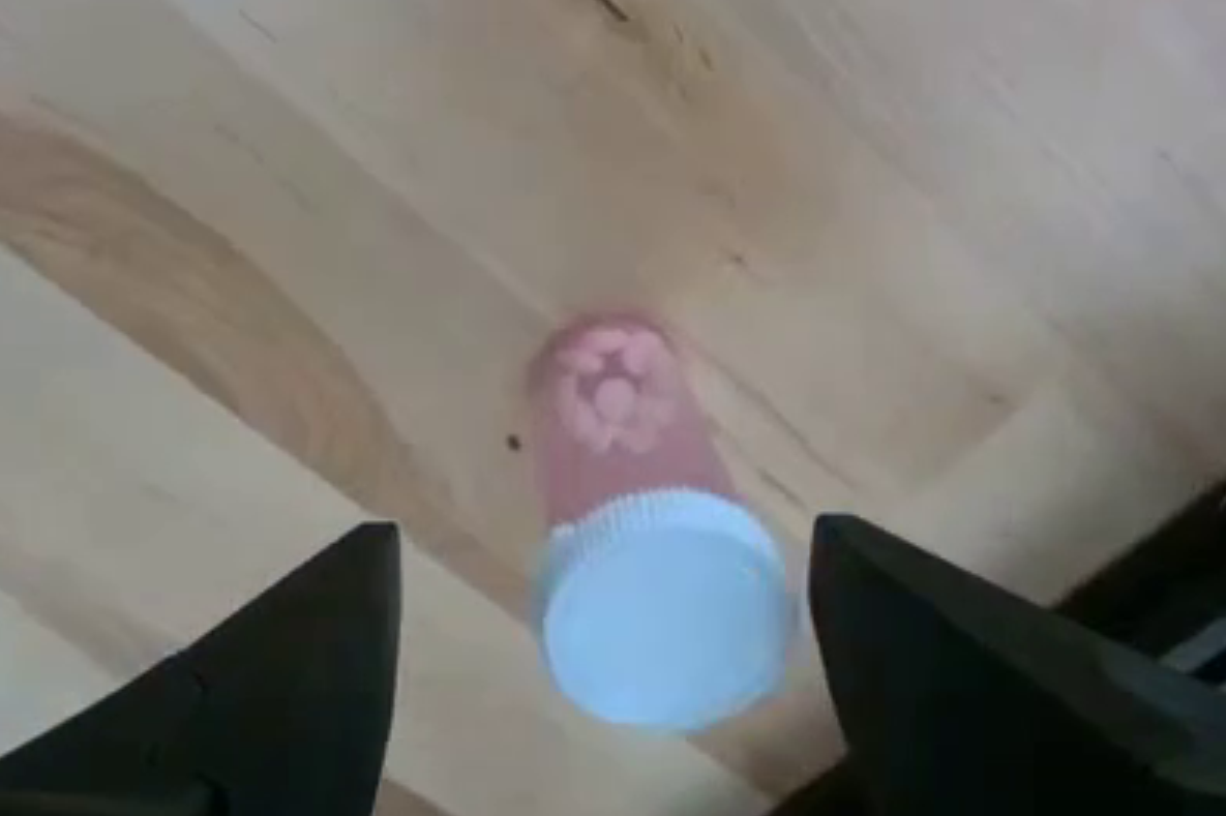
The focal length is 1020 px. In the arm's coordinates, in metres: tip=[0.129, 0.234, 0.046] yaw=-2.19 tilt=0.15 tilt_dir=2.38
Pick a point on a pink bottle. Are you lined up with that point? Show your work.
Pink bottle: at (665, 603)
Where the gripper would land: (628, 572)
Error right in the image ≈ 0.003 m
Error up in the image ≈ 0.001 m
Image right, in the arm's axes = (cos(yaw), sin(yaw)) = (cos(-2.19), sin(-2.19)) = (-0.580, -0.814)
Image up, in the arm's axes = (-sin(yaw), cos(yaw)) = (0.814, -0.580)
Move = error right * image right + error up * image up = 0.003 * (-0.580, -0.814) + 0.001 * (0.814, -0.580) = (-0.001, -0.003) m
Target = tip + move = (0.129, 0.234) + (-0.001, -0.003) = (0.128, 0.231) m
Distance to move = sqrt((-0.001)^2 + (-0.003)^2) = 0.003 m
Lined up (within 0.02 m)? 0.003 < 0.02, so yes
